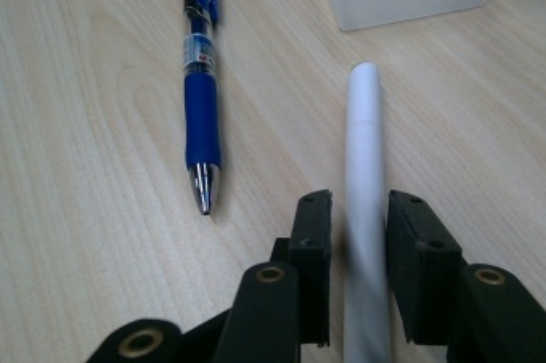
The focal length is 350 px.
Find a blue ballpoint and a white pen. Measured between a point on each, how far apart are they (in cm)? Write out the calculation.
Blue ballpoint: at (203, 103), depth ≈ 12.6 cm
White pen: at (363, 169), depth ≈ 11.5 cm
Gap across the image ≈ 6.2 cm
Depth gap = 12.6 - 11.5 = 1.1 cm
Distance = sqrt(gap across the image^2 + depth gap^2) = sqrt(6.2^2 + 1.1^2) = 6.3 cm
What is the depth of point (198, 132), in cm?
12.1
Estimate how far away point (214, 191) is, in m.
0.117
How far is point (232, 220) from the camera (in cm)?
11.8
